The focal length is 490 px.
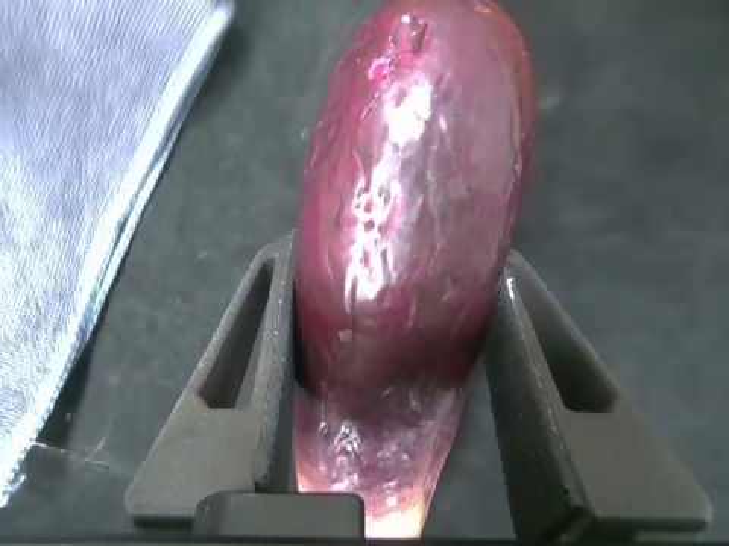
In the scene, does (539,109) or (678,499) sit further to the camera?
(539,109)

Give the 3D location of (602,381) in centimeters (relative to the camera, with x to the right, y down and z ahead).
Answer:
(4.3, 1.9, 8.9)

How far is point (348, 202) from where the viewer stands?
0.091 meters

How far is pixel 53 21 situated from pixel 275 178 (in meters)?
0.070

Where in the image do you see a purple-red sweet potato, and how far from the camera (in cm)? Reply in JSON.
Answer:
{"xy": [415, 228], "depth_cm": 8.9}

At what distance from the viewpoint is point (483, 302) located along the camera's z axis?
100 millimetres

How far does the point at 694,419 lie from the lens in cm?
17.4

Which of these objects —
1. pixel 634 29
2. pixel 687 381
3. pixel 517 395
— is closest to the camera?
pixel 517 395

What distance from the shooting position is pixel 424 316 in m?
0.094

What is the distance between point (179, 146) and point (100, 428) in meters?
0.101

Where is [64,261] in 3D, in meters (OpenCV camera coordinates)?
(-0.092, -0.003, 0.148)

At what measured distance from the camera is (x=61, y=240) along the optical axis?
146 mm

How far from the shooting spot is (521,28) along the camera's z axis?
149mm

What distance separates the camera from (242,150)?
0.153 metres

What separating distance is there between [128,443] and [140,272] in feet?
0.201

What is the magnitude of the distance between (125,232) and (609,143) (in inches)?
6.12

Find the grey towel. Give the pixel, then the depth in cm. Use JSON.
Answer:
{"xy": [3, 228], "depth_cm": 13.9}

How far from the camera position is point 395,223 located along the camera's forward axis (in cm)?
8.9

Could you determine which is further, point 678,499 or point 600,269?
point 600,269
